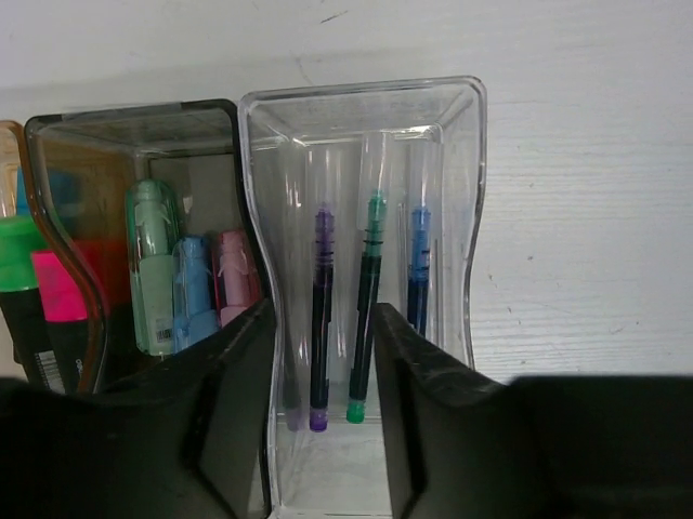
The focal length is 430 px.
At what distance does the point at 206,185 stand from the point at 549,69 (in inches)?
6.65

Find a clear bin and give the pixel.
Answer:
(463,173)

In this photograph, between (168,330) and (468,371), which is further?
(168,330)

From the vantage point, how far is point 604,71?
0.604ft

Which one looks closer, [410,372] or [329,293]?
[410,372]

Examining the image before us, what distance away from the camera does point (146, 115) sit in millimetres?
147

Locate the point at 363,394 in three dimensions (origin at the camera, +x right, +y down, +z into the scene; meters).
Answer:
(0.013, 0.066, 0.214)

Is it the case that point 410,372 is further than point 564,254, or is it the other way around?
point 564,254

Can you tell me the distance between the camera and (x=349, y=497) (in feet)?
0.58

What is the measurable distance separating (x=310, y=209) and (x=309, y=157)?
0.082 feet

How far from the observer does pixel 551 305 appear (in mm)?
202

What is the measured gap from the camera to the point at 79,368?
201 millimetres

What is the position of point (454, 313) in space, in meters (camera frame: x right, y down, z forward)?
(0.057, 0.024, 0.209)

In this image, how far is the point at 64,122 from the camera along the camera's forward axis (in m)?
0.15

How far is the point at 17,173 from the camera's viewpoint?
204 mm

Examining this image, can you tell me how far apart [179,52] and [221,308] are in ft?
0.42

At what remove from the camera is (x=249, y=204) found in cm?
14.7

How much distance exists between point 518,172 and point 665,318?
9.8 cm
